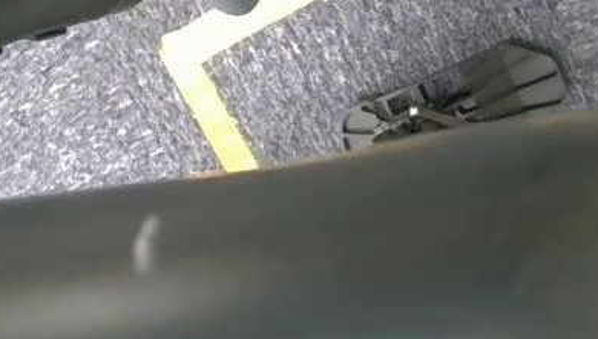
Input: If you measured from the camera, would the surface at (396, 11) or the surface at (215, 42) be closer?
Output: the surface at (396, 11)
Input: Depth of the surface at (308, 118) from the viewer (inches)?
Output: 28.1 in
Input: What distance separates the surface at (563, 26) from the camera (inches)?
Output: 22.7 in
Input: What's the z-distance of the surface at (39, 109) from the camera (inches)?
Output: 33.3 in
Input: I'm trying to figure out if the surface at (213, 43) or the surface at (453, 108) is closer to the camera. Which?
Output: the surface at (453, 108)
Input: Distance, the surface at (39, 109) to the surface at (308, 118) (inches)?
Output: 14.2 in
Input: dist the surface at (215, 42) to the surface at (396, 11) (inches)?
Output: 8.2 in
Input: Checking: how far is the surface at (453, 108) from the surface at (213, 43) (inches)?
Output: 10.8 in
